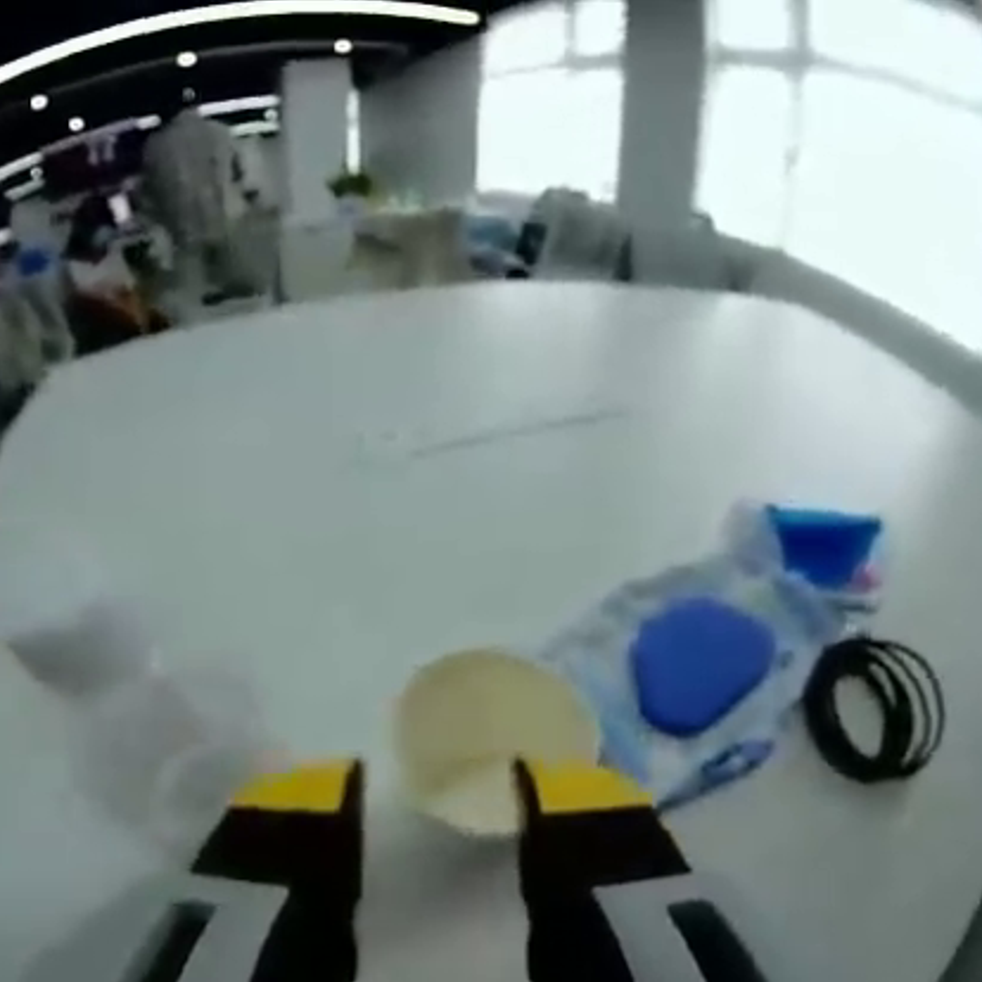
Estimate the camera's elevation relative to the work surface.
approx. 232 millimetres
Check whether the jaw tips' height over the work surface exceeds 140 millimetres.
no
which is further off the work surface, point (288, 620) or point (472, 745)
point (472, 745)
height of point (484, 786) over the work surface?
approx. 77 millimetres
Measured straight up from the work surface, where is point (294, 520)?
approx. 0 millimetres
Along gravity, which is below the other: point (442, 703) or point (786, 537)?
point (786, 537)
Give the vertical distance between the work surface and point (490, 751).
approx. 75 millimetres
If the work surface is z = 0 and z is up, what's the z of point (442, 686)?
approx. 80 millimetres
